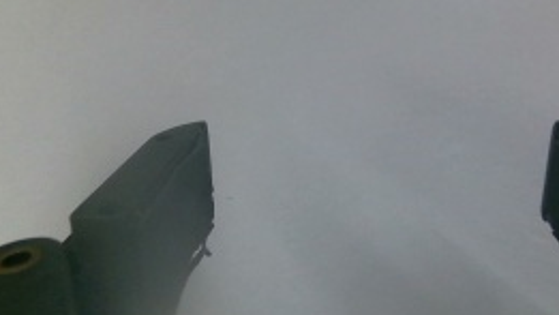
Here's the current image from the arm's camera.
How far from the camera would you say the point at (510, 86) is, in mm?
The point at (510, 86) sits 160 millimeters from the camera.
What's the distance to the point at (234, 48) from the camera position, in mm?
The z-distance from the camera to the point at (234, 48) is 194 millimeters.
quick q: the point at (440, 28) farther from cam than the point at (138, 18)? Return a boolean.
False
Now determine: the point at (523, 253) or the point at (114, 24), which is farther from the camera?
Of the point at (523, 253) and the point at (114, 24), the camera is farther from the point at (114, 24).
